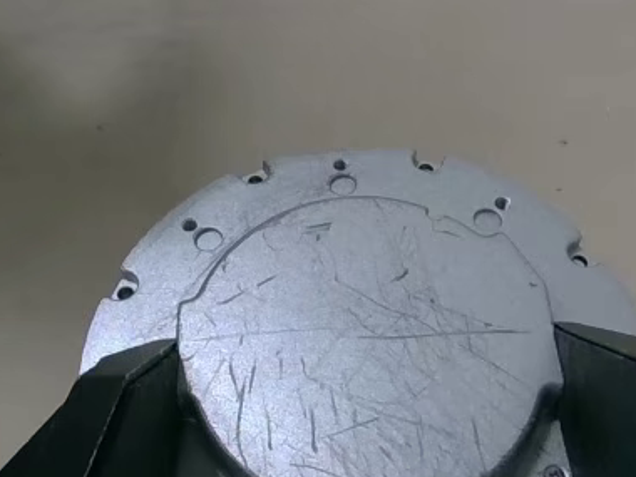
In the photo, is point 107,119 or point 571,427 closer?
point 571,427

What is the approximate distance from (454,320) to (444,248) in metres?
0.012

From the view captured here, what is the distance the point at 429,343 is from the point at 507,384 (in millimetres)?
12

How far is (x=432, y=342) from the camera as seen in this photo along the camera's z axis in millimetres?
97

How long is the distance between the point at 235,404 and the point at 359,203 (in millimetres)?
38

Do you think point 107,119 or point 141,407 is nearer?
point 141,407

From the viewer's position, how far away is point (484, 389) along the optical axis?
0.093 meters

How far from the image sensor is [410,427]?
0.089 meters

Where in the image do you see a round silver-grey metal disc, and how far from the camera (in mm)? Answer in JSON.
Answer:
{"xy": [364, 415], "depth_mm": 90}

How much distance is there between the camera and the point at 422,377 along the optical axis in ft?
0.307

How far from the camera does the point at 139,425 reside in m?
0.078

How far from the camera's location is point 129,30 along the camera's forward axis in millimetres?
189

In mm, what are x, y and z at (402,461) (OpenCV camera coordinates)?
(11, 30, 86)

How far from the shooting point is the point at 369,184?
0.365 ft

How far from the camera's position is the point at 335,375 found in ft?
0.307

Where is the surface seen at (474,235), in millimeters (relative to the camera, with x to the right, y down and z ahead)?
(25, 0, 106)

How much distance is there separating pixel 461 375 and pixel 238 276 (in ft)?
0.119
